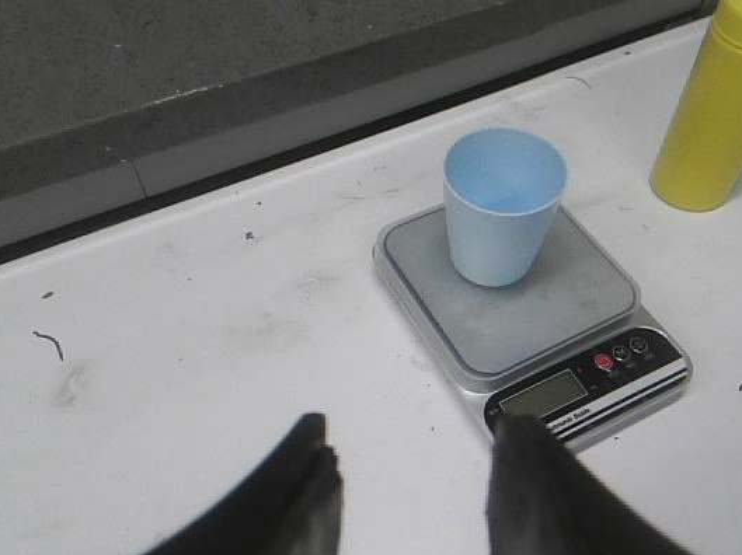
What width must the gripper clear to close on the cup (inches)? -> about 2.6 inches
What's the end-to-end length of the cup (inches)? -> about 3.9 inches
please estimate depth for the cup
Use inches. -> about 17.3 inches
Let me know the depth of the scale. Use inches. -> about 17.2 inches
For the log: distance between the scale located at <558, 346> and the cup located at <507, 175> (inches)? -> about 4.5 inches
